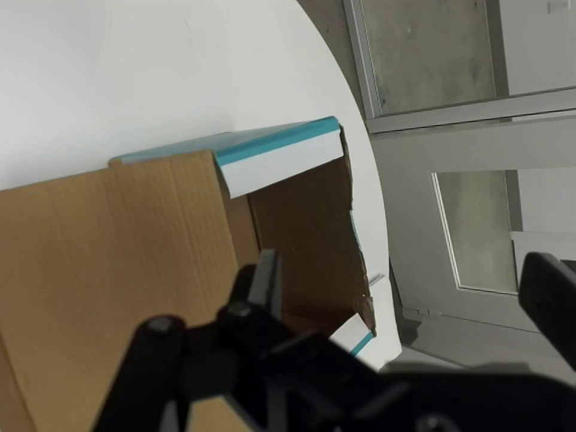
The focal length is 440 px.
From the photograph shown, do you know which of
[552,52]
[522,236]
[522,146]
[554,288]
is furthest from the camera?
[522,236]

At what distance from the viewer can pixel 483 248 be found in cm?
292.0

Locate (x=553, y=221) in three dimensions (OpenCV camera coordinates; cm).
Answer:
(199.2, 4.3, 318.6)

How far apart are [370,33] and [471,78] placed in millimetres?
1123

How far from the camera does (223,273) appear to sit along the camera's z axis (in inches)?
12.25

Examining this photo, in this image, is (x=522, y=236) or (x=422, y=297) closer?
(x=422, y=297)

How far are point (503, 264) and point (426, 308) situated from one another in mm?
1524

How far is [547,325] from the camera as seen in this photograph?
0.138 meters

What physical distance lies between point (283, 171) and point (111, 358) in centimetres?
17.8

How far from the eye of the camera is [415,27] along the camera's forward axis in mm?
2223

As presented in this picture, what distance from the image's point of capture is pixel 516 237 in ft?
11.229

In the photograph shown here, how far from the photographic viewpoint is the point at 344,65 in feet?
6.018

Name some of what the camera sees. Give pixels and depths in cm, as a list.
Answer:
- black links (317, 384): 8.5 cm

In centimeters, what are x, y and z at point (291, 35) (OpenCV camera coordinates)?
(0.5, -23.9, 58.4)

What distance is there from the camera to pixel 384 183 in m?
1.884

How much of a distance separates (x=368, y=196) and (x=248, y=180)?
16.71 inches

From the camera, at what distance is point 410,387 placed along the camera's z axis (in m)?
0.083

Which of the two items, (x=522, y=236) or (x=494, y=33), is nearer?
(x=494, y=33)
